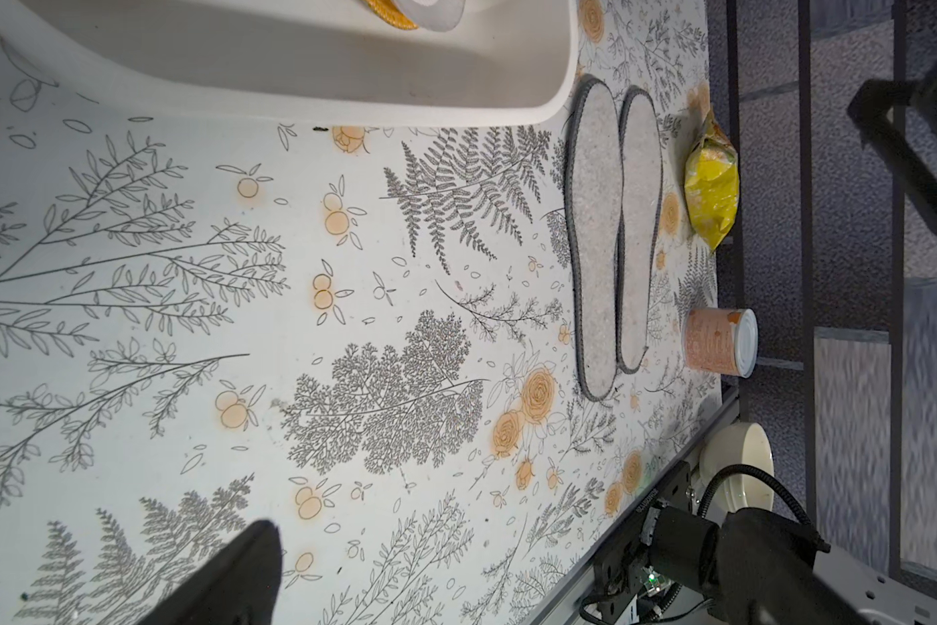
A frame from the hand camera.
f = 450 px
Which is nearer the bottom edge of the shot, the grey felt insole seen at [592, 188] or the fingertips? the fingertips
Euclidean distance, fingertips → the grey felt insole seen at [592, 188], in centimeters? 33.1
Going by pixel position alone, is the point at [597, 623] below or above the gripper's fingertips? below
